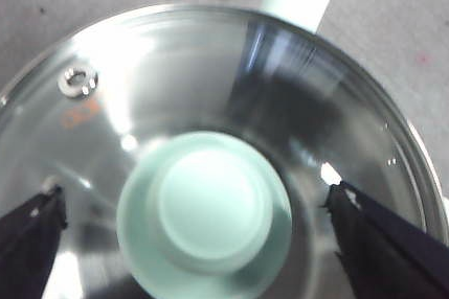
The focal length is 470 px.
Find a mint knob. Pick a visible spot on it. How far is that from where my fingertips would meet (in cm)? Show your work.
Where the fingertips would meet: pixel (202, 198), depth ≈ 12.3 cm
Mint knob: pixel (209, 204), depth ≈ 11.3 cm
Ahead = object depth - fingertip depth = 11.3 - 12.3 = -1.0 cm
Right of the fingertips ≈ 0.2 cm
Down from the fingertips ≈ -0.1 cm
Total distance = sqrt(ahead^2 + right^2 + down^2) = sqrt((-1.0)^2 + 0.2^2 + (-0.1)^2) = 1.0 cm
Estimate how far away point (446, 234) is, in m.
0.15
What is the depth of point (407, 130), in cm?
16.6
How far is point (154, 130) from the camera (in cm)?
17.0
